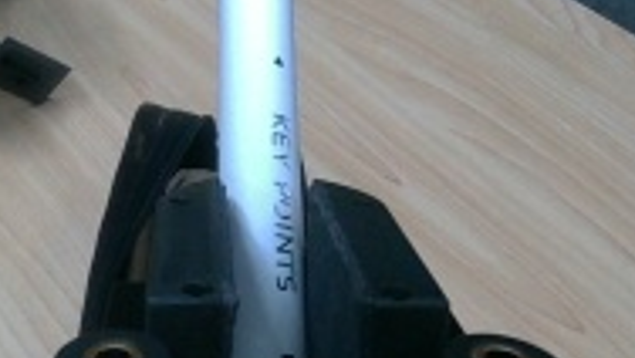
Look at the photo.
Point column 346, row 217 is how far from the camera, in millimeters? 94
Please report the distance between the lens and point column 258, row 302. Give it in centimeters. 9.9
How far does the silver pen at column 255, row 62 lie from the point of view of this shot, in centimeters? 12.2
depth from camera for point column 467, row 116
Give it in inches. 15.5
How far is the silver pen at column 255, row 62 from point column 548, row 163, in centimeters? 28.3
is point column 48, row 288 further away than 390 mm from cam No
